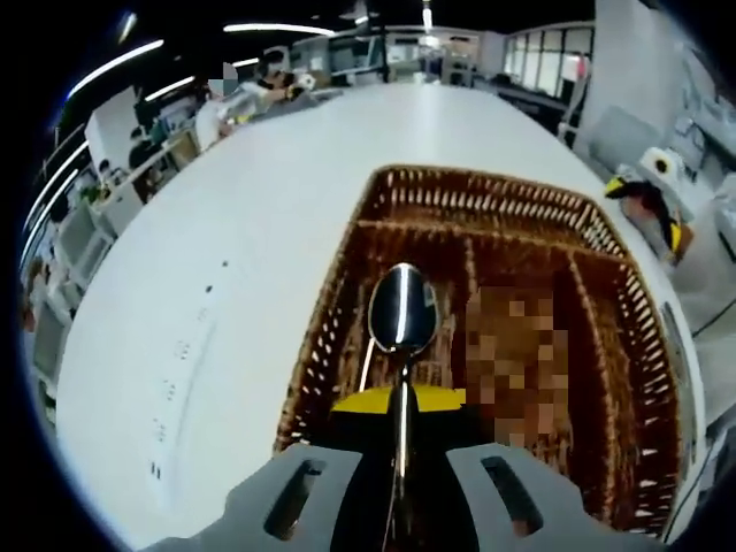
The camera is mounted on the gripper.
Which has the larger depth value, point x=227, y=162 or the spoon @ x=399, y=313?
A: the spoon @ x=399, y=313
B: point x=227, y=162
B: point x=227, y=162
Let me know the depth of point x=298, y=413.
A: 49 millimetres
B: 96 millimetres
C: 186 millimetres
B: 96 millimetres
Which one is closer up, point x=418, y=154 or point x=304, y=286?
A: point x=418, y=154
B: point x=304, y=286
B: point x=304, y=286
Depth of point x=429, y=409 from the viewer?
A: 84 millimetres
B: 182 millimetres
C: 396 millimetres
A: 84 millimetres
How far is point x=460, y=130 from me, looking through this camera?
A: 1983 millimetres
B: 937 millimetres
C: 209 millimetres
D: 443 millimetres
D: 443 millimetres
